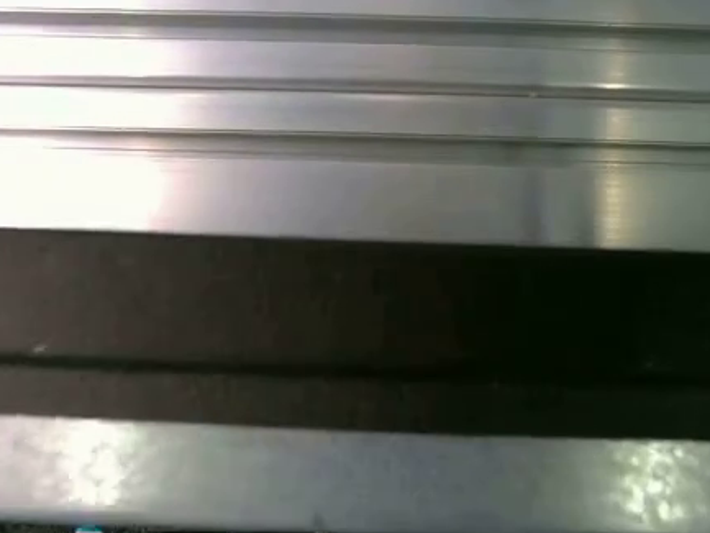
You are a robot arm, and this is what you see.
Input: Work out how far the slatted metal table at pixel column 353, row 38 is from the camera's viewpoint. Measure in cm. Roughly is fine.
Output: Around 22 centimetres.
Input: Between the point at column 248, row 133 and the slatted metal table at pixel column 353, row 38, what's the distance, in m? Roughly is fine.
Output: Approximately 0.05 metres.
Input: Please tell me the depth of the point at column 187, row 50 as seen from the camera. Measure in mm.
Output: I'd estimate 219 millimetres.
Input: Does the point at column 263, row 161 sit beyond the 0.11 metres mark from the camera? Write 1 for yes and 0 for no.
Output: 1
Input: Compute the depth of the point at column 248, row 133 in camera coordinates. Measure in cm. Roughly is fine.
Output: Around 22 centimetres.
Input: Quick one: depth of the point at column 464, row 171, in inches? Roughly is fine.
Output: 9 inches, roughly.
